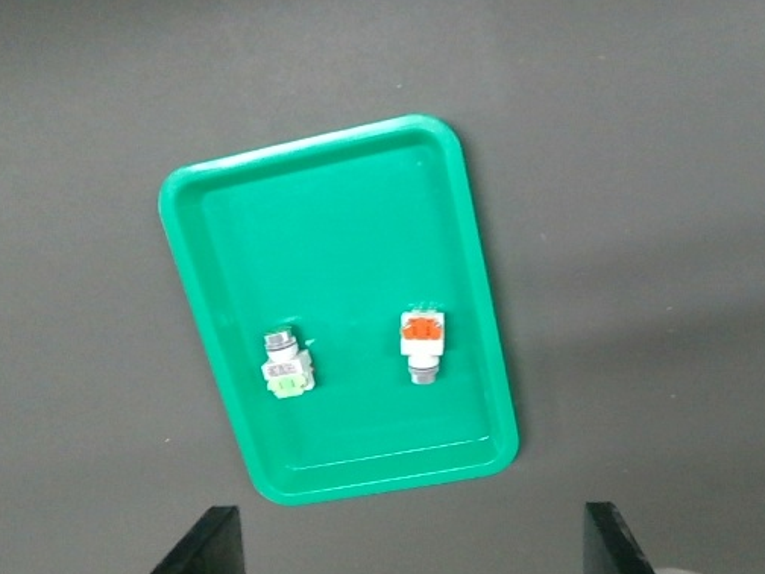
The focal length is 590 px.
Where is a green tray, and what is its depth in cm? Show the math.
Pixel: (358, 210)
Edge pixels: (302, 141), (382, 493)
Size in the image = √((382 - 302)² + (493 - 141)²) = 361 px
Actual size ≈ 33.1 cm
Depth = focal length × actual size / size in the image = 590 × 33.1 / 361 = 54.1 cm
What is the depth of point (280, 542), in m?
0.627
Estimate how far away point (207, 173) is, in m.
0.490
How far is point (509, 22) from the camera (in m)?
0.470
